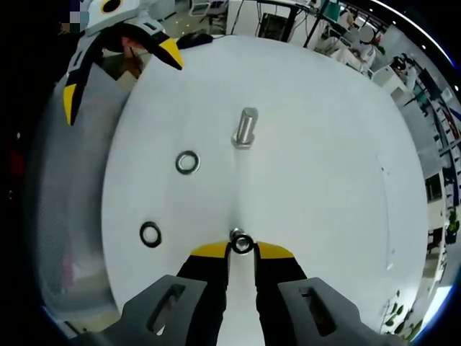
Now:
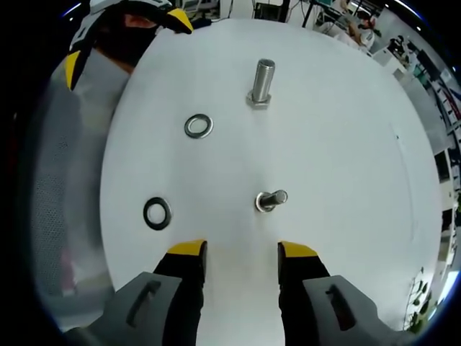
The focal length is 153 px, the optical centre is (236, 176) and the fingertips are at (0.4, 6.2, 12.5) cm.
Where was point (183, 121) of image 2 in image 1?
[174, 157]
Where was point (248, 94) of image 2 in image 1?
[234, 135]
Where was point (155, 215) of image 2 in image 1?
[149, 236]
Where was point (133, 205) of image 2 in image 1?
[131, 225]
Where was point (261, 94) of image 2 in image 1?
[245, 137]
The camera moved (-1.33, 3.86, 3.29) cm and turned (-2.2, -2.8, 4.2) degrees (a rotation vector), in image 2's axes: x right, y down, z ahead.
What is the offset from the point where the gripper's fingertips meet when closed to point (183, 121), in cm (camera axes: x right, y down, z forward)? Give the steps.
In image 1: (174, 157)
Lens distortion: too large to triangulate
Estimated depth ≈ 17.7 cm
Right of the camera ≈ -6.7 cm
Down from the camera ≈ -6.9 cm
From the fingertips = (right, down, depth) - fingertips = (-6.7, -6.9, 17.7) - (0.4, 6.2, 12.5) = (-7.1, -13.1, 5.2) cm
Would closing now pinch that exact spot? no
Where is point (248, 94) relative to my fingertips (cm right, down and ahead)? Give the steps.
In image 1: (234, 135)
Lens distortion: too large to triangulate
Estimated depth ≈ 18.1 cm
Right of the camera ≈ 1.7 cm
Down from the camera ≈ -10.7 cm
From the fingertips = (right, down, depth) - fingertips = (1.7, -10.7, 18.1) - (0.4, 6.2, 12.5) = (1.3, -16.9, 5.6) cm
Would closing now pinch that exact spot? no
